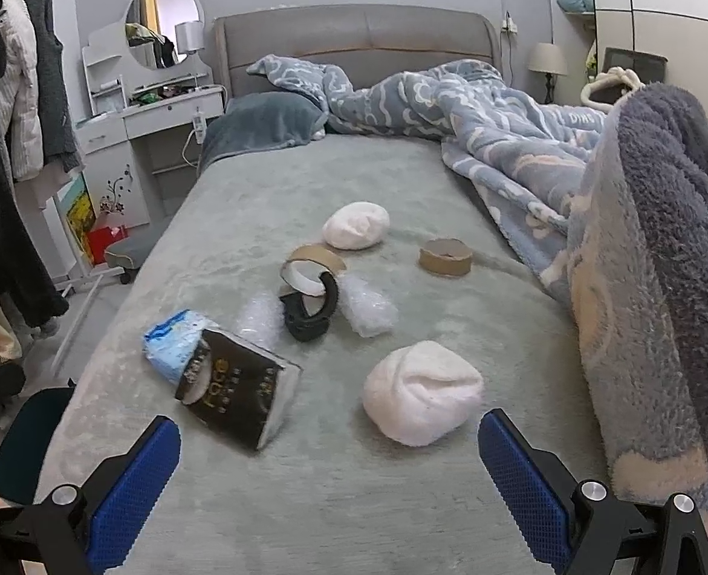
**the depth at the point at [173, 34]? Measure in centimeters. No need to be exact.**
146

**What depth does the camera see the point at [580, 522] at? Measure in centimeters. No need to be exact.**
6

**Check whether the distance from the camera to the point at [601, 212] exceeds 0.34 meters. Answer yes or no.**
no

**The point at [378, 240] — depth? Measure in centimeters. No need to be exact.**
41

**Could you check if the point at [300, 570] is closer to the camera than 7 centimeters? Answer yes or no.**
no

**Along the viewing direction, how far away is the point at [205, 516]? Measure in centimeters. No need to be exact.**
15

